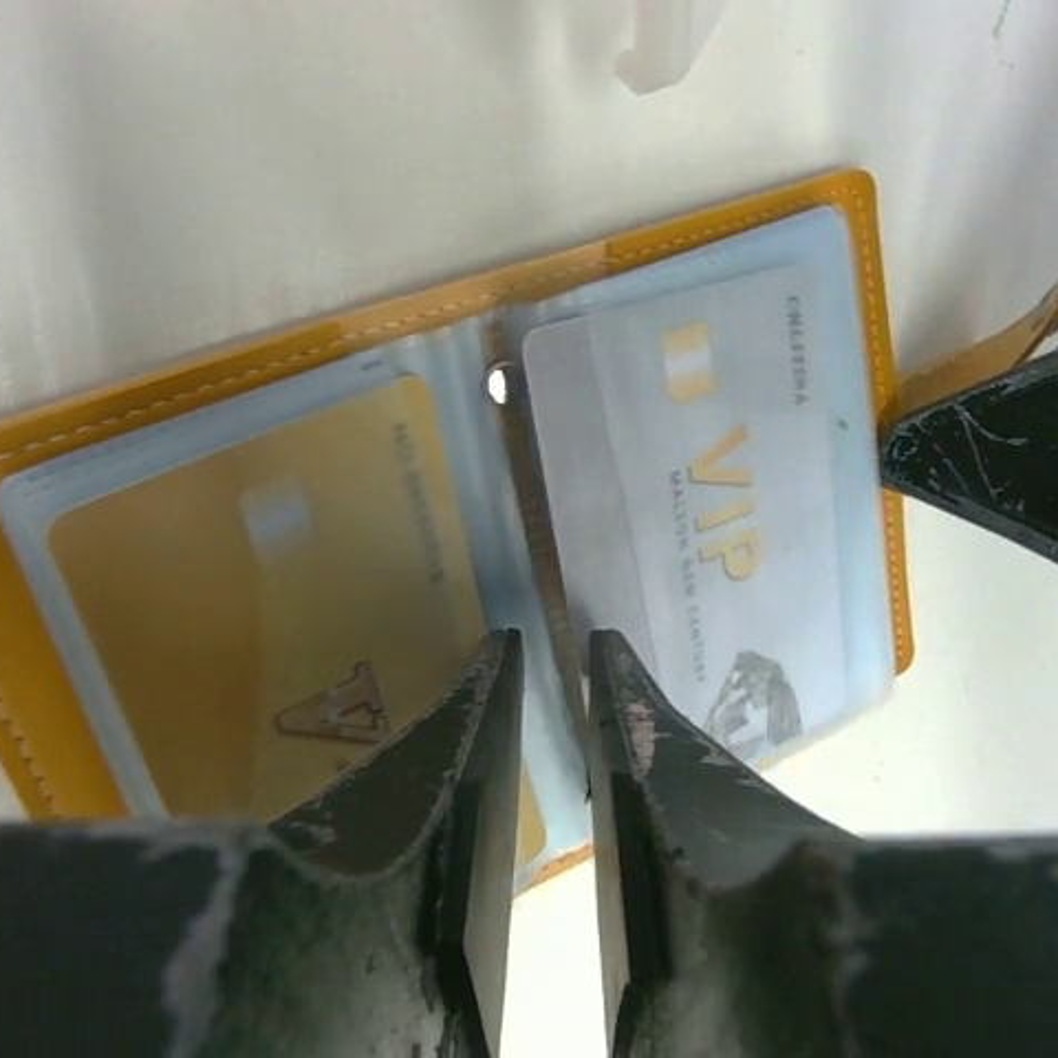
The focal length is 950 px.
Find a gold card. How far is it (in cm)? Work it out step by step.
Pixel: (265, 571)
Endpoints: (112, 687), (465, 543)
Span in pixels = sqrt((465 - 112)^2 + (687 - 543)^2) = 381 px
Physical span ≈ 5.0 cm
Distance from the camera = focal length * physical span / span in pixels = 950 * 5.0 / 381 = 12.5 cm
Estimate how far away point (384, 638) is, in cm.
13.6
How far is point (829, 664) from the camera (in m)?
0.183
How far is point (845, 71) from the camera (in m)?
0.165
